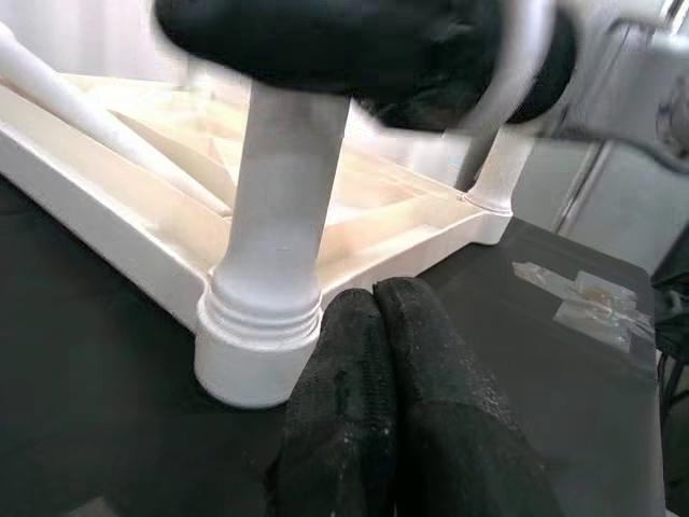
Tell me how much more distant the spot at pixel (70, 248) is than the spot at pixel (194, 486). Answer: 100 millimeters
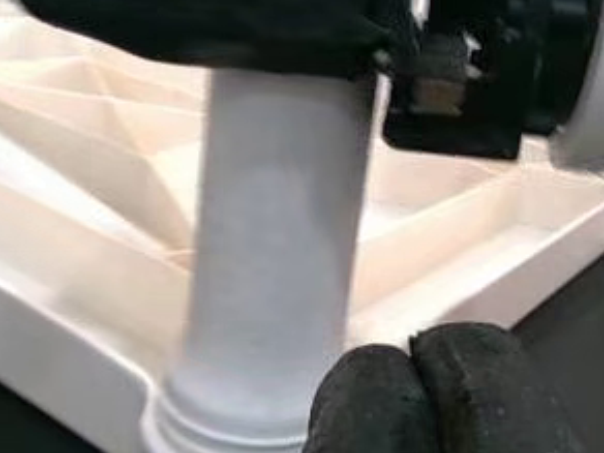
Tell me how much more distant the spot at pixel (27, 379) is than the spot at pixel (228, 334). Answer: 59 millimeters
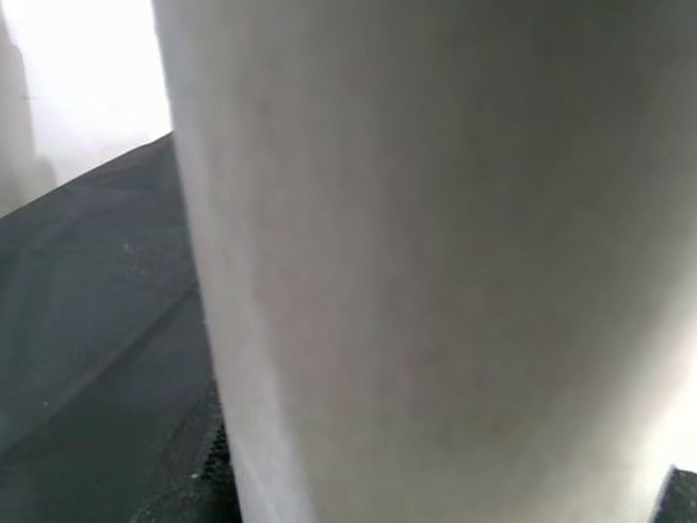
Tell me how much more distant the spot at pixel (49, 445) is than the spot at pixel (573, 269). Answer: 147 millimeters
